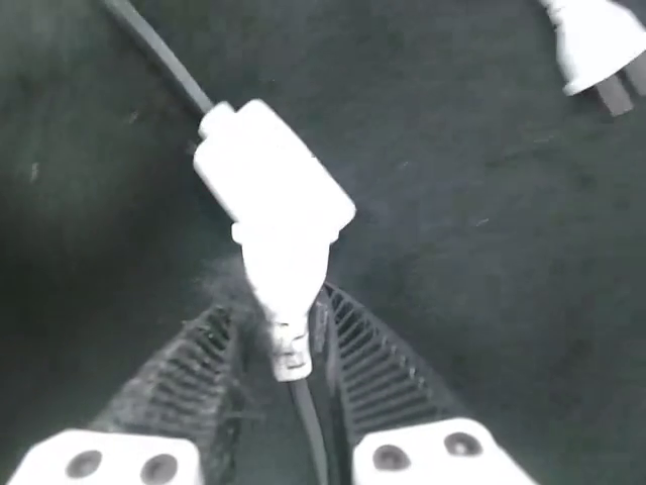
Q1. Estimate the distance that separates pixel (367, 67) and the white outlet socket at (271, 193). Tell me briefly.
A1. Around 0.066 metres, point to point.

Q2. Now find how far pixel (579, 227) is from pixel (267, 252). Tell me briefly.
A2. It's about 0.120 metres.

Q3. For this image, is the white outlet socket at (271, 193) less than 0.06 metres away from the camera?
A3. no

